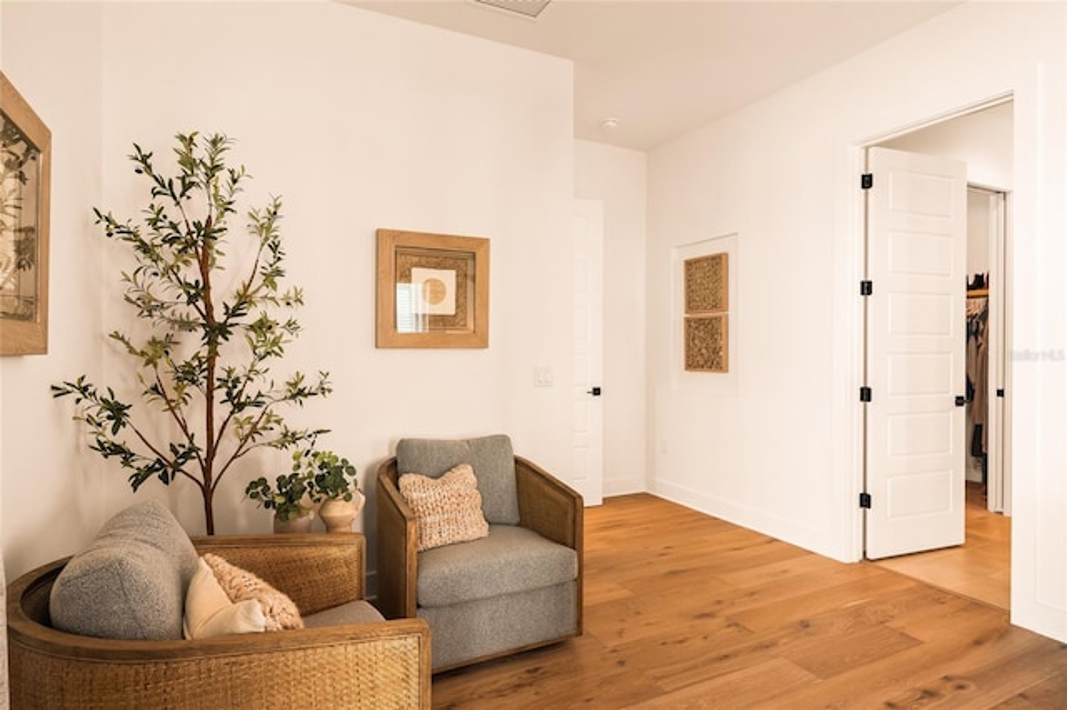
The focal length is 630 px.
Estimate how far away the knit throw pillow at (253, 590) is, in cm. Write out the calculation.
Edge pixels: (202, 555), (300, 628)
Actual span ≈ 32.5 cm
Span in pixels = √((300 - 202)² + (628 - 555)²) = 122 px
Distance from the camera = focal length × actual span / span in pixels = 630 × 32.5 / 122 = 167.8 cm
